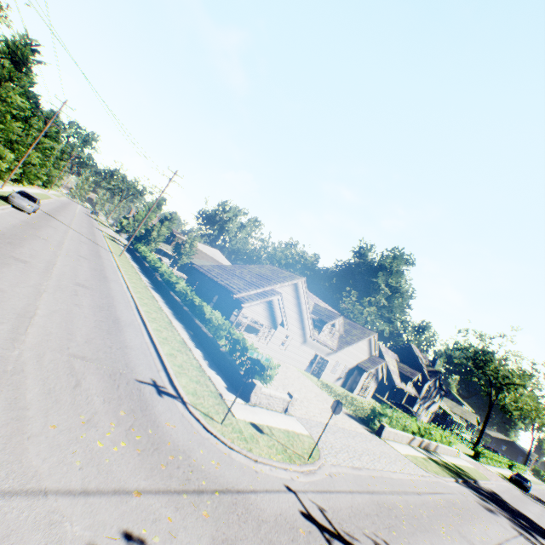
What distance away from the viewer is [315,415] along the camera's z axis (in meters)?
15.6

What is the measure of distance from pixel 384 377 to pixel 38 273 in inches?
1420

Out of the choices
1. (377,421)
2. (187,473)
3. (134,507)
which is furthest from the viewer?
(377,421)

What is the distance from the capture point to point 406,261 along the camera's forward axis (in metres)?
73.3

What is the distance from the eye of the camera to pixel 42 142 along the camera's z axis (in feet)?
127

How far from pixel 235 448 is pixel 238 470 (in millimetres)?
781

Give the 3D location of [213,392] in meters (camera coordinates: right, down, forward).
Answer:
(-2.29, 4.63, 10.55)

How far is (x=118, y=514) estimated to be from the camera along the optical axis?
4352 mm

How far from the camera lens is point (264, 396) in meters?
12.0

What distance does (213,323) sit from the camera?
1750 cm

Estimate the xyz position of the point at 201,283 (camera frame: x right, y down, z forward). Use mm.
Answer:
(-6968, 1127, 26703)

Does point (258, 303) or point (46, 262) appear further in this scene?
point (258, 303)

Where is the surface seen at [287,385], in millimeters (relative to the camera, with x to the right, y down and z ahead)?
(1019, 7718, 18641)

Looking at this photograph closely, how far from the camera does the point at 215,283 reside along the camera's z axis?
24016mm

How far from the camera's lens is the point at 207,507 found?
5.45m

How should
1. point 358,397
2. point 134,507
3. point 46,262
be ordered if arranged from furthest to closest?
point 358,397
point 46,262
point 134,507

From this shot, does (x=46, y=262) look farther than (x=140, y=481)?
Yes

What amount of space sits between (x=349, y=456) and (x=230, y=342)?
7921 millimetres

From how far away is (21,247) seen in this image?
1452 centimetres

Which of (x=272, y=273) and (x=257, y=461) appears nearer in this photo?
(x=257, y=461)

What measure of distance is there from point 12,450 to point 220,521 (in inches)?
151

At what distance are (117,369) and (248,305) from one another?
1247 centimetres

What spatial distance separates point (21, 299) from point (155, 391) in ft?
18.5
